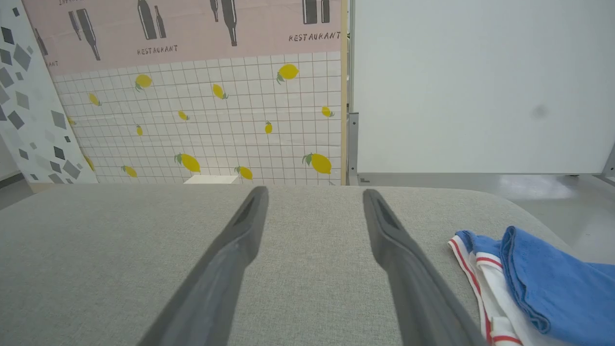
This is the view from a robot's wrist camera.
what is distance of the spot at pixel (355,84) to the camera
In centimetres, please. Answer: 102.7 centimetres.
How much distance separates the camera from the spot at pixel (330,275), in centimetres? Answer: 27.5 centimetres.
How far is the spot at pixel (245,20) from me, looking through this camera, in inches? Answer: 32.0 inches.
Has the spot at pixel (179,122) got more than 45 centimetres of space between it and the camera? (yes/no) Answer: Yes.
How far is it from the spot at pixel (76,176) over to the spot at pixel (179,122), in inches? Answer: 30.7 inches.
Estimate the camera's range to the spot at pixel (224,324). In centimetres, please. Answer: 6.4 centimetres.
